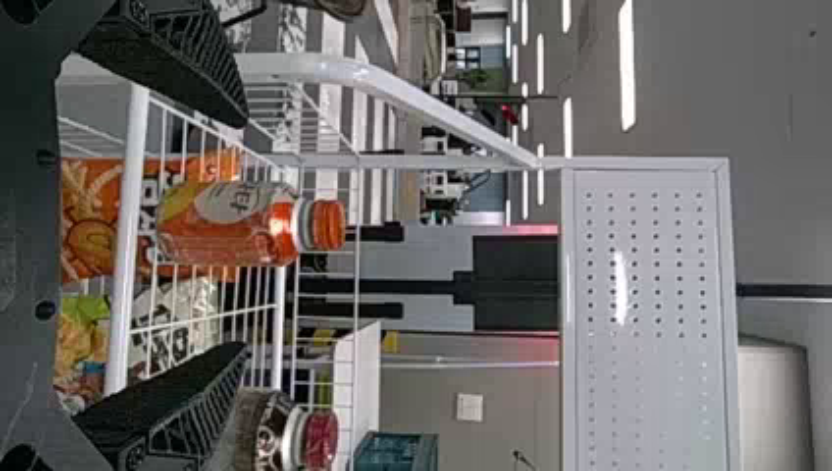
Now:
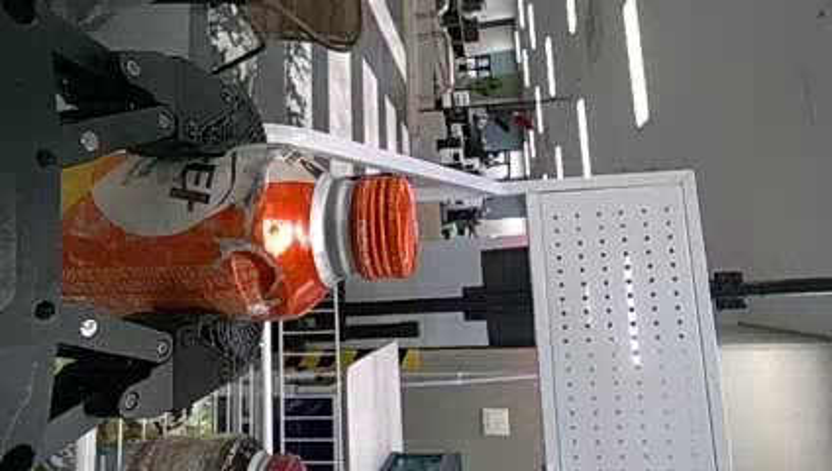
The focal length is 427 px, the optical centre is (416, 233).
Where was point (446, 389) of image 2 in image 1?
[423, 372]
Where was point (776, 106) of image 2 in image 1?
[758, 120]
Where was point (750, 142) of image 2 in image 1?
[731, 153]
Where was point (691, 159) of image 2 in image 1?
hidden
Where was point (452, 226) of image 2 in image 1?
[430, 215]
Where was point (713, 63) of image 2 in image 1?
[702, 73]
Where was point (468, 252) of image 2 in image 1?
[459, 236]
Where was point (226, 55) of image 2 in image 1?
[220, 14]
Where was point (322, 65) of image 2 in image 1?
[316, 39]
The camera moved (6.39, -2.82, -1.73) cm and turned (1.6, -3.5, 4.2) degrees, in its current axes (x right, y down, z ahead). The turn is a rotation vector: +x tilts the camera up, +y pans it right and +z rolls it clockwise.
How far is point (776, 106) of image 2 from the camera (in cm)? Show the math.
Match in image 1: (758, 120)
Lens distortion: small
Without the rotation = (758, 120) rotated by (-1.6, 3.5, -4.2) degrees = (791, 100)
Parallax in x = 791 - 776 = 15 px
Pixels from centre = 791 - 416 = 375 px
Depth = (focal length * move right - pixels from centre * move ahead) / parallax = (427 * 6.39 - 375 * (-1.73)) / 15 = (2728.53 - (-648.75)) / 15 = 3377.28 / 15 = 225.2 cm
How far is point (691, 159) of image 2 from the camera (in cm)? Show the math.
Match in image 1: hidden, so can't triangulate
Estimated depth ≈ 306.8 cm
